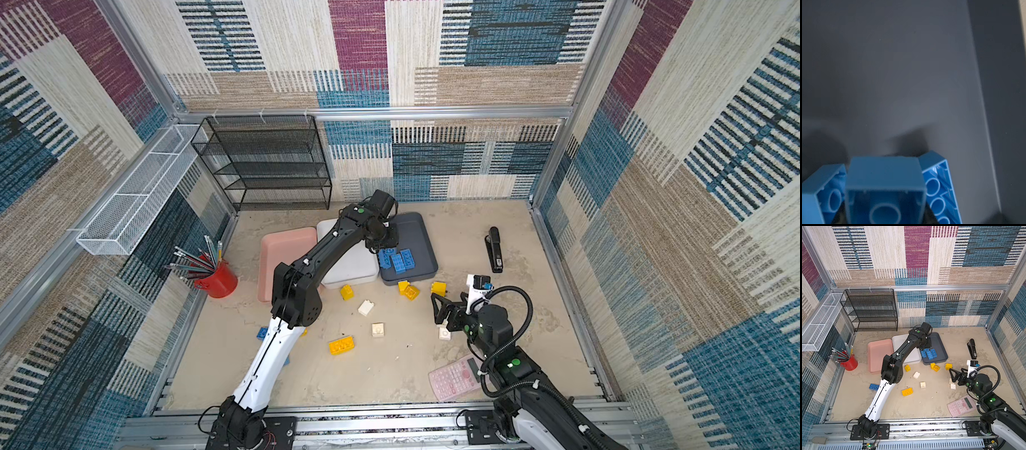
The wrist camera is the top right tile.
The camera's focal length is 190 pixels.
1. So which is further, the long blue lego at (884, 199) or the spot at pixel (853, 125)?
spot at pixel (853, 125)
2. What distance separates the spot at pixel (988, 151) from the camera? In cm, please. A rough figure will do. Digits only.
20
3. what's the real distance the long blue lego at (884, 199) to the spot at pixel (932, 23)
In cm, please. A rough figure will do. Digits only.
14
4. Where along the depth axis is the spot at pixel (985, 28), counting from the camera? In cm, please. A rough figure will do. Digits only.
17
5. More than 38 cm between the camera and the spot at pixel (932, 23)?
No
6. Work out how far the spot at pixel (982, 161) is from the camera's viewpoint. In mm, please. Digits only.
200
